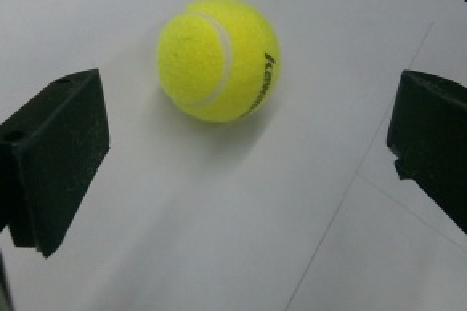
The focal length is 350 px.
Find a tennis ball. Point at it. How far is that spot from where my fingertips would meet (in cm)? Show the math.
Where the fingertips would meet: pixel (241, 103), depth ≈ 10.8 cm
Tennis ball: pixel (217, 53), depth ≈ 15.9 cm
Forward = object depth − fingertip depth = 15.9 − 10.8 = 5.1 cm
Right of the fingertips ≈ -0.9 cm
Down from the fingertips ≈ -2.5 cm
Total distance = √(forward² + right² + down²) = √(5.1² + (-0.9)² + (-2.5)²) = 5.8 cm
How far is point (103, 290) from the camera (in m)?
0.152
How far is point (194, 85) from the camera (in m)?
0.165
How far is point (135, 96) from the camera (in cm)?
20.8
